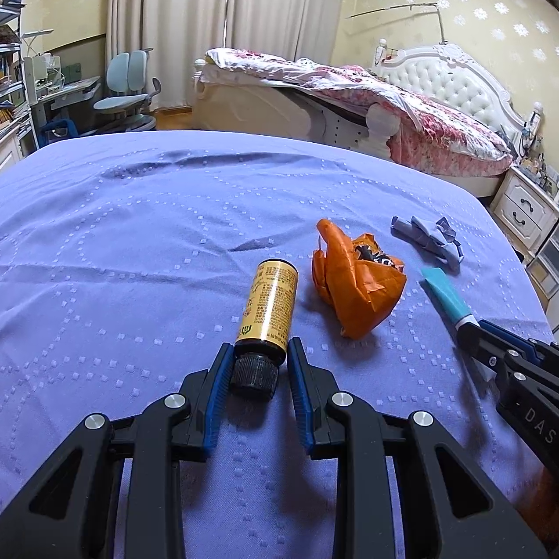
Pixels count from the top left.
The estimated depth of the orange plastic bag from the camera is 12.4 cm.
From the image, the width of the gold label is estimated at 2.2 cm.
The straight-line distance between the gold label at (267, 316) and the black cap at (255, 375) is 2.7 cm.
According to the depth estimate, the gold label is 11.9 cm from the camera.
